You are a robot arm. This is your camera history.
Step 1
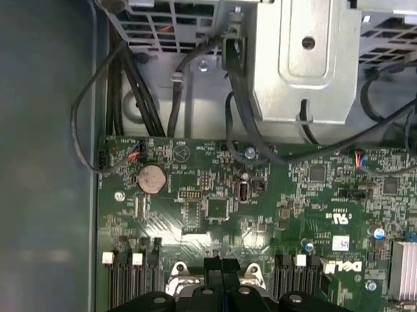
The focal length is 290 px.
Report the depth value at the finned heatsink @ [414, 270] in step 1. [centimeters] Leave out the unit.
22.0
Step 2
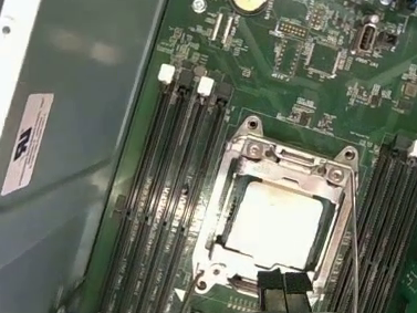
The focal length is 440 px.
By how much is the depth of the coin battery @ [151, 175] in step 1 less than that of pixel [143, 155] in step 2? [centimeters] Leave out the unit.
3.4
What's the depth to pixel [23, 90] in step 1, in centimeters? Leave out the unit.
12.1
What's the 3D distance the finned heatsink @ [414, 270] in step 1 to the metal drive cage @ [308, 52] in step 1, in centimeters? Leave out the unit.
19.4
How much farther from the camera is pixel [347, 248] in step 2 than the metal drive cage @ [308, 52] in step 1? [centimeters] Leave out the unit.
11.1
